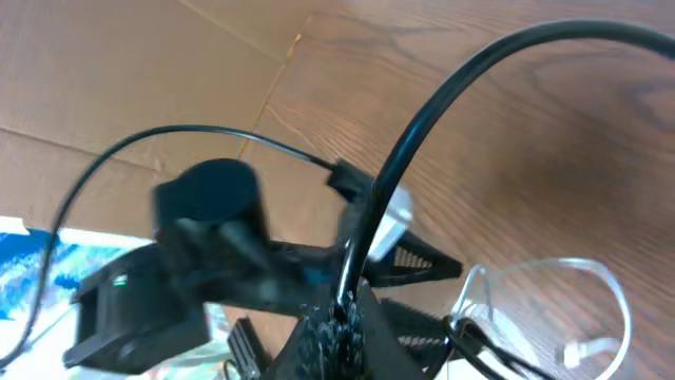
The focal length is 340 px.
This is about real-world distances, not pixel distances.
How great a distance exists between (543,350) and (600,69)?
0.315 m

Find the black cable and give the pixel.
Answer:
(422,116)

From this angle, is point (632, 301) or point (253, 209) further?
point (632, 301)

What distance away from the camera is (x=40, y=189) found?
0.744 metres

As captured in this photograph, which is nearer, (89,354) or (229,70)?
(89,354)

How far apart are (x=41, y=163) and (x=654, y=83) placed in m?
1.023

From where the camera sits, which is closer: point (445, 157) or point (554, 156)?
point (554, 156)

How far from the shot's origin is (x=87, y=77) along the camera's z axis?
69.4cm

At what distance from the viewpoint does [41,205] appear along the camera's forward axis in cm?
76.0

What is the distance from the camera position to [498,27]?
48.3cm

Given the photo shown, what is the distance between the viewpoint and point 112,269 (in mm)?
254

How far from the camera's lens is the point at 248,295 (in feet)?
0.827

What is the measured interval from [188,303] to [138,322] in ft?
0.104

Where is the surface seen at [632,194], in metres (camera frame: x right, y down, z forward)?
(0.294, 0.006, 0.334)

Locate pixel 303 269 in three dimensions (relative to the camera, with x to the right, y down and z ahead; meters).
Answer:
(-0.024, 0.062, 0.260)

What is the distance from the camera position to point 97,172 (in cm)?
78.5

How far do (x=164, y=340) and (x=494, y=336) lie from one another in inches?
13.59

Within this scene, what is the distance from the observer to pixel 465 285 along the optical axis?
42.6 centimetres
